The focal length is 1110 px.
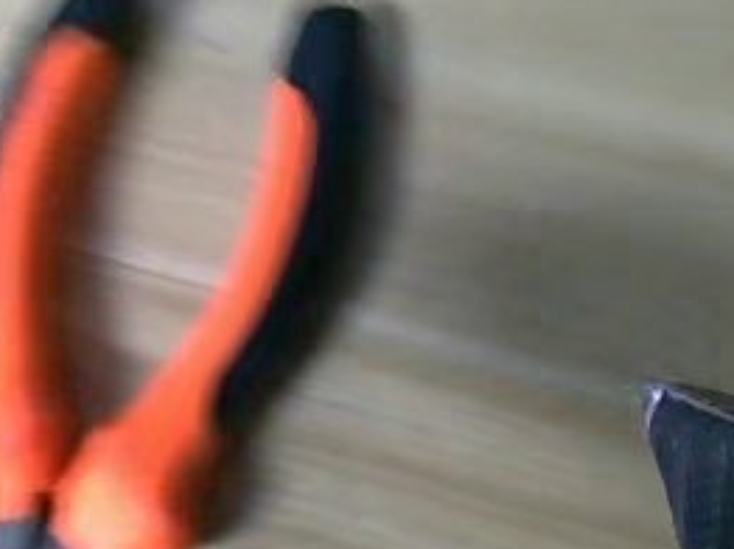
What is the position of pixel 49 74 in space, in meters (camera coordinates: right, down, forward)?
(-0.051, -0.032, 0.175)

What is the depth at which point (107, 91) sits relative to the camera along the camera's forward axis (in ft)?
0.60

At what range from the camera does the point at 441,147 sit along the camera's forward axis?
0.18 metres

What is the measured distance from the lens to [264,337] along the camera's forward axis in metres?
0.16

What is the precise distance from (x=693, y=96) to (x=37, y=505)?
0.11 m

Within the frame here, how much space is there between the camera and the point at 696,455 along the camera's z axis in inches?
3.88

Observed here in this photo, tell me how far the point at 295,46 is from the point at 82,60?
35 mm

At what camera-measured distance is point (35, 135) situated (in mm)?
173

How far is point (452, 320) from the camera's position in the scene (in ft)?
0.56

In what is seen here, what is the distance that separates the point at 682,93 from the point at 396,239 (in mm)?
47

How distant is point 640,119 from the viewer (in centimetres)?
17.5

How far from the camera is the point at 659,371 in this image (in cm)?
16.7

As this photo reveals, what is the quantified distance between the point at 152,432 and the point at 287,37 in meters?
0.07

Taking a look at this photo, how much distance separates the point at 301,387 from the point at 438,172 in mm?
39

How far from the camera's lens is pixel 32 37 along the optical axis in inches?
7.04

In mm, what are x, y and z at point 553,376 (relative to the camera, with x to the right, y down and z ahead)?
(26, 15, 167)

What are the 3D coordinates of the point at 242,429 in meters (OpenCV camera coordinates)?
(-0.019, 0.024, 0.168)
